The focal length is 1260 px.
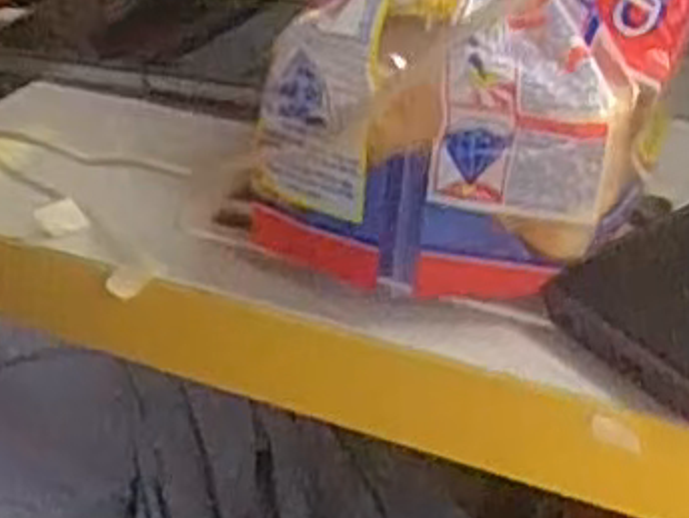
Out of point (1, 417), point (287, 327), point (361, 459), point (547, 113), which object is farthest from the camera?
point (361, 459)

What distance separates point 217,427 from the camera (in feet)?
2.556

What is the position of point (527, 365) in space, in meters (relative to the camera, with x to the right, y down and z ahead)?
(0.048, 0.028, 0.328)

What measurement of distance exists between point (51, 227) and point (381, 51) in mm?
133

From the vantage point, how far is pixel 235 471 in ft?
2.620

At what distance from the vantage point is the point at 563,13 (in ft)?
1.081

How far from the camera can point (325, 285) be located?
36.1cm

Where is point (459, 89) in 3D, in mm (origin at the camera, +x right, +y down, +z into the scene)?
(29, -43, 317)

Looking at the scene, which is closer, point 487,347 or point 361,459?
point 487,347

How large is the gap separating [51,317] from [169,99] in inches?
4.33

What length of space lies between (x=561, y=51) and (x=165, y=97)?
0.654 ft

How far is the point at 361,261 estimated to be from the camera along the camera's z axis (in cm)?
35.3

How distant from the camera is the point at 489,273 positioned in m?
0.343

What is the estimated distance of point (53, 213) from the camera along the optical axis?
15.73 inches

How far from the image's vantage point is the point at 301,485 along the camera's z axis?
83.2 cm

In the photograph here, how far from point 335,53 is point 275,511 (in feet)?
1.787

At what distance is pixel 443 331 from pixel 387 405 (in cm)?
2.9

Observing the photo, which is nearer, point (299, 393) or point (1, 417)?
point (299, 393)

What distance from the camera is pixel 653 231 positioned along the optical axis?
0.358 m

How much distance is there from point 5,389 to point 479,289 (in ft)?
1.426

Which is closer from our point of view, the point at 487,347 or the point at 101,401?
the point at 487,347

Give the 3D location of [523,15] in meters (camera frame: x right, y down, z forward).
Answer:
(0.047, -0.065, 0.330)

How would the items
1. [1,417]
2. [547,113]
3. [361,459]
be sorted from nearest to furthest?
[547,113], [1,417], [361,459]
